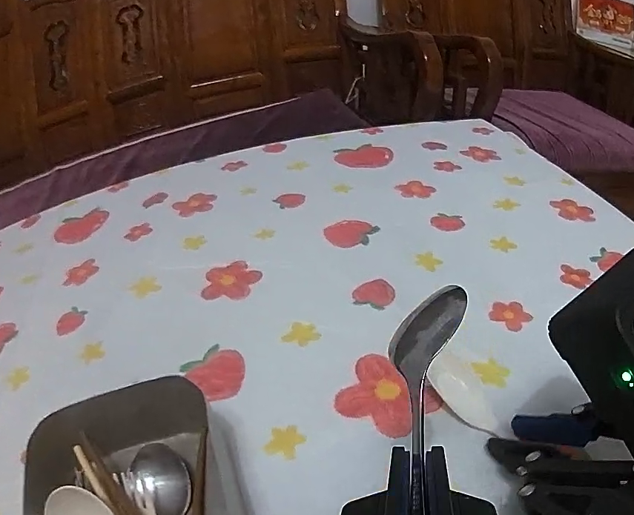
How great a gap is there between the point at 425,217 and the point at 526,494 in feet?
1.10

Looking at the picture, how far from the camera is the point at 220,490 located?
24.1cm

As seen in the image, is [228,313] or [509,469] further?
[228,313]

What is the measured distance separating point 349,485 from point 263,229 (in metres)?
0.29

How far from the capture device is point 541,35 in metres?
1.30

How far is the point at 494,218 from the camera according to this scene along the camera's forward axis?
1.507ft

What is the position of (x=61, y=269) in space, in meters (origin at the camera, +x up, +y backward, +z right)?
(0.001, -0.466, -0.296)

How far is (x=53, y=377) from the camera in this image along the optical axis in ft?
1.09

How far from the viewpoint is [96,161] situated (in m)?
1.06

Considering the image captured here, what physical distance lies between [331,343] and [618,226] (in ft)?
1.20

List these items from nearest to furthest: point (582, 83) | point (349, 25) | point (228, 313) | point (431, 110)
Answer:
point (228, 313)
point (431, 110)
point (349, 25)
point (582, 83)

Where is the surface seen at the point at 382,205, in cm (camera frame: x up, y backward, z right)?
(5.7, -49.0, 6.9)

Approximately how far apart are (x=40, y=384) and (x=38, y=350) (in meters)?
0.05

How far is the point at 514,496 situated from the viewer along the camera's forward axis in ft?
0.70

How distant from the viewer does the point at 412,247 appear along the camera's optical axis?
42.2cm

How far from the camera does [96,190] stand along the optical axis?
92.7cm

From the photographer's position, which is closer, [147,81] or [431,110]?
[431,110]

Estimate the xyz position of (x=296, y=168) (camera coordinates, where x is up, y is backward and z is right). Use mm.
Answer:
(116, -589, -30)

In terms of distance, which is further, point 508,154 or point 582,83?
point 582,83

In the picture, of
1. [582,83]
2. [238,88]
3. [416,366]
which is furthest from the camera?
[582,83]

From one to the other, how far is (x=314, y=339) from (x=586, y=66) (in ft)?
4.82

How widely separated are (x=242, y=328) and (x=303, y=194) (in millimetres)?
219

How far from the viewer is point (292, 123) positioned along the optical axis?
1.08m
